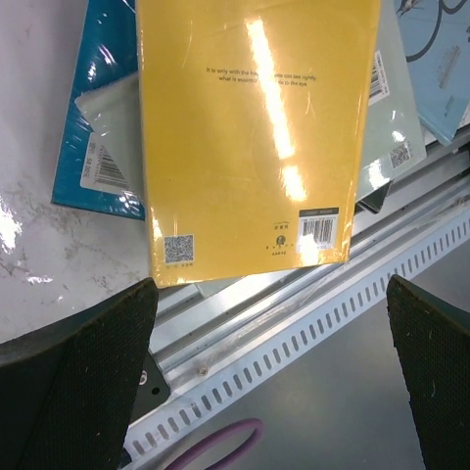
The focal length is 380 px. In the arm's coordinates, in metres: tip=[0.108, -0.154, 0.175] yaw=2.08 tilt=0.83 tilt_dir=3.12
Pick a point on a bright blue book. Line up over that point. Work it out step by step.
Bright blue book: pixel (447, 34)
Going straight down, the gripper lands at: (190, 239)
Error right in the picture ≈ 0.261 m
Error up in the picture ≈ 0.164 m
Picture right, in the arm's axes = (cos(yaw), sin(yaw)) = (cos(2.08), sin(2.08)) = (-0.487, 0.873)
Picture up, in the arm's axes = (-sin(yaw), cos(yaw)) = (-0.873, -0.487)
Move = error right × picture right + error up × picture up = 0.261 × (-0.487, 0.873) + 0.164 × (-0.873, -0.487) = (-0.270, 0.148) m
Target = tip + move = (0.108, -0.154) + (-0.270, 0.148) = (-0.162, -0.006) m
Distance to move = √((-0.270)² + 0.148²) = 0.308 m
Already lined up (within 0.02 m)? 0.308 ≥ 0.02, so no
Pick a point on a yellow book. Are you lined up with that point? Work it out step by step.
Yellow book: pixel (254, 85)
Going straight down, the gripper lands at: (190, 239)
Error right in the picture ≈ 0.036 m
Error up in the picture ≈ 0.092 m
Picture right, in the arm's axes = (cos(yaw), sin(yaw)) = (cos(2.08), sin(2.08)) = (-0.487, 0.873)
Picture up, in the arm's axes = (-sin(yaw), cos(yaw)) = (-0.873, -0.487)
Move = error right × picture right + error up × picture up = 0.036 × (-0.487, 0.873) + 0.092 × (-0.873, -0.487) = (-0.098, -0.013) m
Target = tip + move = (0.108, -0.154) + (-0.098, -0.013) = (0.010, -0.167) m
Distance to move = √((-0.098)² + (-0.013)²) = 0.099 m
Lined up (within 0.02 m)? 0.099 ≥ 0.02, so no
